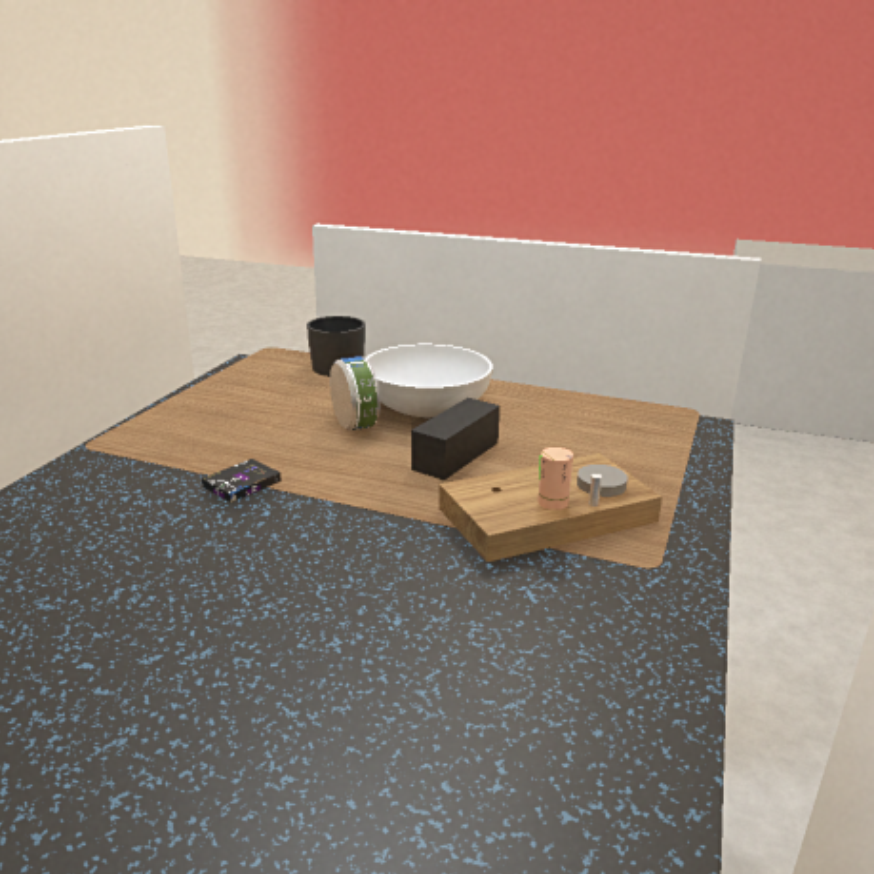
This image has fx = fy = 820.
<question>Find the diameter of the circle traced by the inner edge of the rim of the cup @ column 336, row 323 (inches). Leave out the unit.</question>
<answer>3</answer>
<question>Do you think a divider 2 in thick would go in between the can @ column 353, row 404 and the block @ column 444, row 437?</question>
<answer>yes</answer>
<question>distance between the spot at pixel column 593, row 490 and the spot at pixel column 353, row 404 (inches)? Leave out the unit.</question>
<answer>12</answer>
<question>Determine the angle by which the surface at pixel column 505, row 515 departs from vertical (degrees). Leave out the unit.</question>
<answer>90</answer>
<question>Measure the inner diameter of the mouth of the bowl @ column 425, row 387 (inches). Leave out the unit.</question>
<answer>6</answer>
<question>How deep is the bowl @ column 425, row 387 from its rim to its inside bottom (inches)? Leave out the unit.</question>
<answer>2</answer>
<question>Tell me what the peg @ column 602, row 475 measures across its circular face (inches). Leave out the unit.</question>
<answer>2</answer>
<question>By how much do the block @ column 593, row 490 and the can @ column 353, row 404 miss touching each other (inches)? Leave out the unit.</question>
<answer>7</answer>
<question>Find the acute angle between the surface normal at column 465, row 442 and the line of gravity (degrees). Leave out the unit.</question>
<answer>89</answer>
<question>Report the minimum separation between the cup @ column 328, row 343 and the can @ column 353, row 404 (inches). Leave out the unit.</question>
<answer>5</answer>
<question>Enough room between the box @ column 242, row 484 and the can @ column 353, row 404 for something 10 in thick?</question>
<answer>no</answer>
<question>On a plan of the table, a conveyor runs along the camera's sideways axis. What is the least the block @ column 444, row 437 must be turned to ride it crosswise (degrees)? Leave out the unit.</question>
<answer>33</answer>
